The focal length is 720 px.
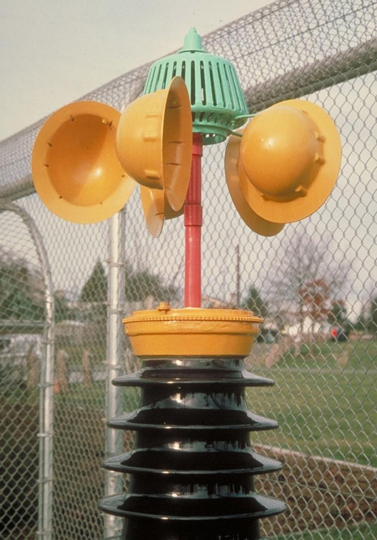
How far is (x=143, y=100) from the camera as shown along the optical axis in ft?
3.89

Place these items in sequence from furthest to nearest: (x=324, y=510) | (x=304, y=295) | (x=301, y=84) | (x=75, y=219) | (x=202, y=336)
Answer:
(x=324, y=510), (x=304, y=295), (x=301, y=84), (x=75, y=219), (x=202, y=336)

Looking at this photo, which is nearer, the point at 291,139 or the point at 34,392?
the point at 291,139

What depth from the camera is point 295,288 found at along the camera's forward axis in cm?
420

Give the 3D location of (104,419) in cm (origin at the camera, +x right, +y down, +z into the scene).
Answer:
(-46, 82, 391)

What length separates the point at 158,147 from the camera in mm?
1148

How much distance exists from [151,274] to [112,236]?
456 millimetres

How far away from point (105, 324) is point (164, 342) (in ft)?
12.5

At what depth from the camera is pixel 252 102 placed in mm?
3213

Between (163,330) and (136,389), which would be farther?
(136,389)

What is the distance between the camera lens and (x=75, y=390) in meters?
6.05

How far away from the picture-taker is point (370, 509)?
4242mm

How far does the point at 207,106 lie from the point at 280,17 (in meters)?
2.10

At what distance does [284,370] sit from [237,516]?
410 cm

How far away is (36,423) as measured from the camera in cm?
561

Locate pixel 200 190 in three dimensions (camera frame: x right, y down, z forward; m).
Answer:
(0.02, -0.15, 1.36)

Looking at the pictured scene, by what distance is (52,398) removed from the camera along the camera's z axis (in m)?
4.45

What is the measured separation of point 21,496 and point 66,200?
4254 millimetres

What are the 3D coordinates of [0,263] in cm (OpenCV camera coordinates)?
(-134, -5, 510)

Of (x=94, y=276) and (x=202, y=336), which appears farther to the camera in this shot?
(x=94, y=276)

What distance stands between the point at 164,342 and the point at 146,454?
0.19m

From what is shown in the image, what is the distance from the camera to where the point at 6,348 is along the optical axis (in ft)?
20.4

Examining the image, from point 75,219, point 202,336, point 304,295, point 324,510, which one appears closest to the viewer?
point 202,336
